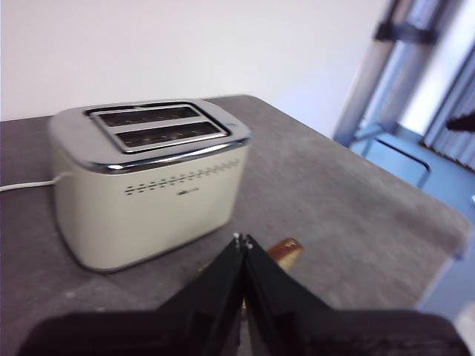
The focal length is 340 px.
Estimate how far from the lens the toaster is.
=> roughly 38.0 cm
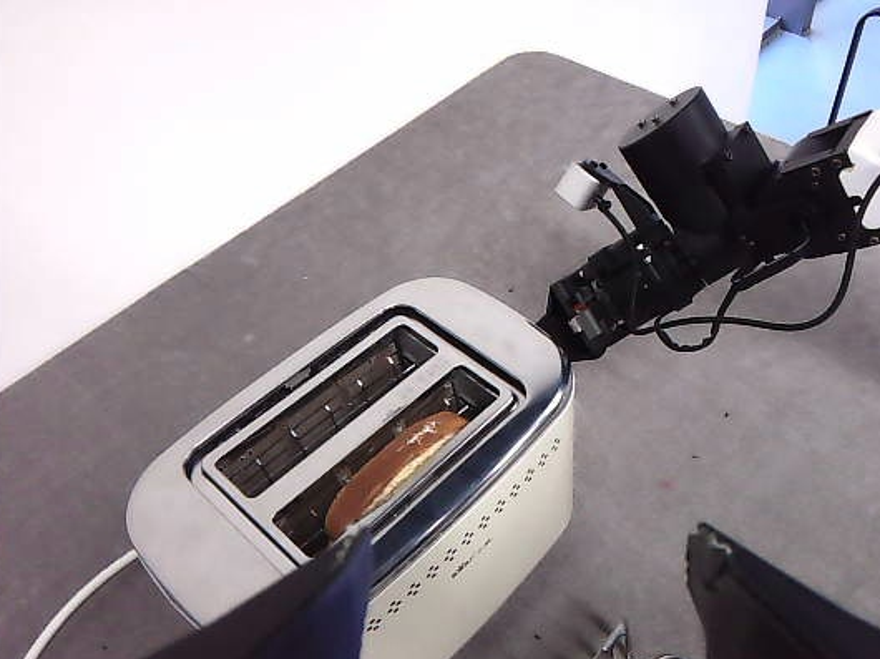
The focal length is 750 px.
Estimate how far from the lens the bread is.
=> roughly 40.9 cm
